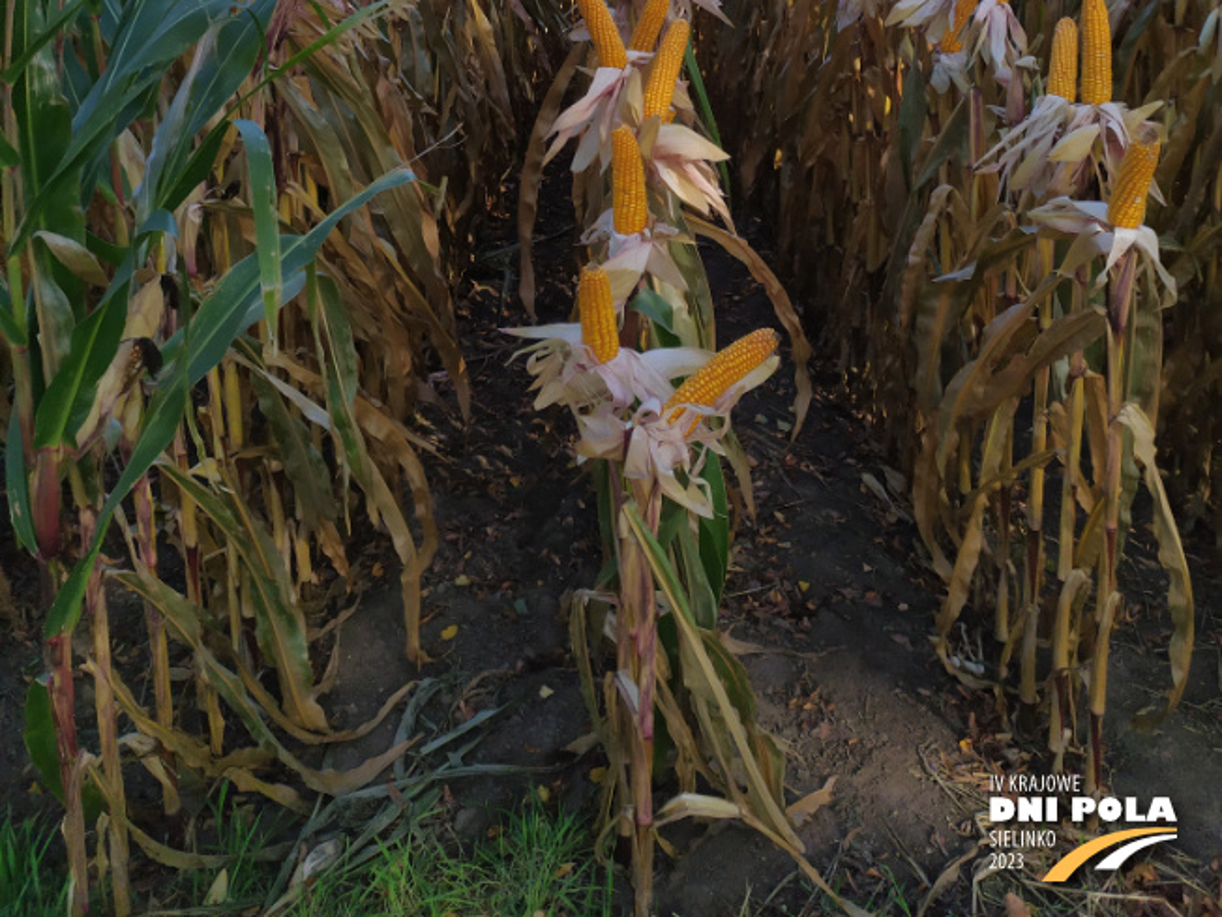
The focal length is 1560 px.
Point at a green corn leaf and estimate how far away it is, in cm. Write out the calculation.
Pixel: (192, 372)
Opposite edges: (45, 631), (398, 169)
Size in the image = √((398 - 45)² + (631 - 169)²) = 581 px
Real size ≈ 74.4 cm
Depth = focal length × real size / size in the image = 1560 × 74.4 / 581 = 199.8 cm
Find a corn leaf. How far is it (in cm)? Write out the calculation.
Pixel: (1166, 557)
Opposite edges: (1140, 407), (1177, 704)
Size in the image = √((1177 - 1140)² + (704 - 407)²) = 299 px
Real size ≈ 42.6 cm
Depth = focal length × real size / size in the image = 1560 × 42.6 / 299 = 222.3 cm
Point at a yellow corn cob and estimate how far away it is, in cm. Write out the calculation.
Pixel: (724, 370)
Opposite edges: (664, 411), (774, 332)
Size in the image = √((774 - 664)² + (411 - 332)²) = 135 px
Real size ≈ 16.8 cm
Depth = focal length × real size / size in the image = 1560 × 16.8 / 135 = 194.1 cm
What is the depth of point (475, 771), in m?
2.693
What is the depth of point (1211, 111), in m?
2.817
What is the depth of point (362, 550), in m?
3.277
